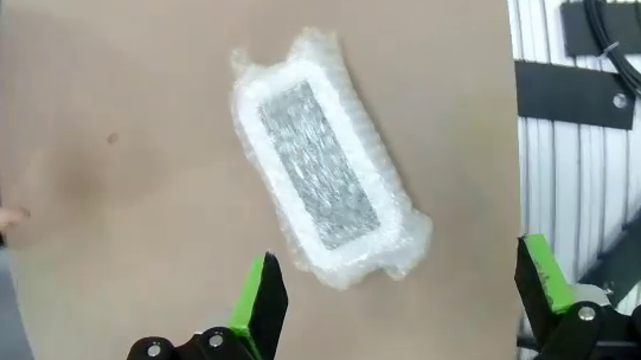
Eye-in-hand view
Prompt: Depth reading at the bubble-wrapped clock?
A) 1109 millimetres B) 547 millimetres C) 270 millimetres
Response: C) 270 millimetres

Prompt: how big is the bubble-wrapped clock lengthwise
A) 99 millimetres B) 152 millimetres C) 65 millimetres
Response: B) 152 millimetres

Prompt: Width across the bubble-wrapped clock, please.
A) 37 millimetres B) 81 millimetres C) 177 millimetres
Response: B) 81 millimetres

